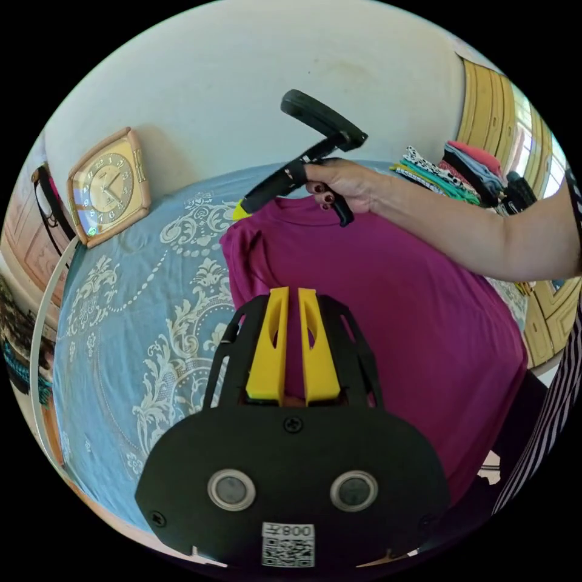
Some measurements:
**Question:** Distance of the spot at pixel [201, 248] from the lens? (in inches)
**Answer:** 12 inches

**Question:** What's the depth to the spot at pixel [207, 165]? (in inches)
**Answer:** 18 inches

**Question:** The spot at pixel [341, 153] is less than 10 inches from camera, true?
**Answer:** no

**Question:** How much more distant from the viewpoint is the spot at pixel [373, 242] than the spot at pixel [189, 308]? (in inches)
**Answer:** 3 inches

**Question:** Along the viewing direction, how far away is the spot at pixel [418, 334]? (in inches)
**Answer:** 8 inches

**Question:** If I'm looking through this camera, how far away is the spot at pixel [202, 270]? (in inches)
**Answer:** 11 inches

**Question:** Compute the norm of the vector from the spot at pixel [201, 248] to the spot at pixel [341, 153]. (in inches)
**Answer:** 29 inches

